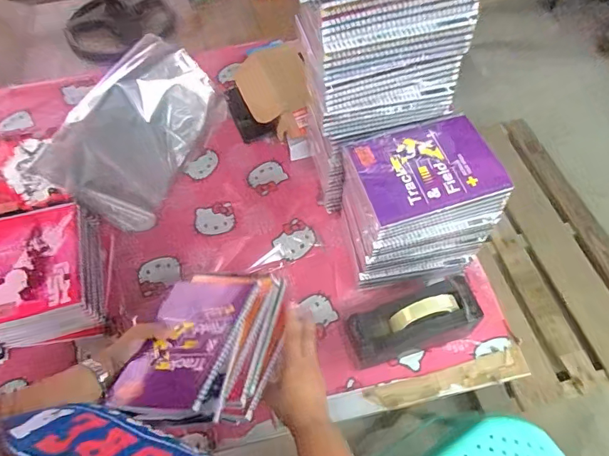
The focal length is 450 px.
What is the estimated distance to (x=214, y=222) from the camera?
89.0 centimetres

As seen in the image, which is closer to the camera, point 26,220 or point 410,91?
point 410,91

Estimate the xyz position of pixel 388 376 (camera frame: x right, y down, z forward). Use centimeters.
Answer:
(13.4, 23.8, 72.6)

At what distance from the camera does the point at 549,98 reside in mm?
2004

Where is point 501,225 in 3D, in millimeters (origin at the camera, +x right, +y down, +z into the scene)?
(660, -9, 1512)

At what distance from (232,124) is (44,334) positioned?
1.819 feet

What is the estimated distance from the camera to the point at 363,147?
0.708 meters

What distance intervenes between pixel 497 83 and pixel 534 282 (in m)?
1.016

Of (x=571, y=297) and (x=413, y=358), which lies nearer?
(x=413, y=358)

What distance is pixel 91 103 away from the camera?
0.875 m

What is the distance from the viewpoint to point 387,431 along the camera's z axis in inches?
51.94

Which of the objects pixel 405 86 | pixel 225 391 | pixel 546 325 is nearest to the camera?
pixel 225 391

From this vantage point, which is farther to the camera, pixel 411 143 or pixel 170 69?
pixel 170 69

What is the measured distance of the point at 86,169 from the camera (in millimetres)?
841

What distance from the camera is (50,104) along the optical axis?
1.059m

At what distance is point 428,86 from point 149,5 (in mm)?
1470

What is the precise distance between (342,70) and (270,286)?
1.035ft

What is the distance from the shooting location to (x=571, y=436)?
1202mm

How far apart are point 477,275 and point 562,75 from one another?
1.736 metres

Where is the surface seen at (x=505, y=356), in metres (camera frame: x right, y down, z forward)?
(0.328, 0.210, 0.738)

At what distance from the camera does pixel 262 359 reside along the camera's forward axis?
0.604 metres

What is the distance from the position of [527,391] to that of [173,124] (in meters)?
1.171

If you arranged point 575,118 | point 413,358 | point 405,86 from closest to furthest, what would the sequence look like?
point 405,86 < point 413,358 < point 575,118
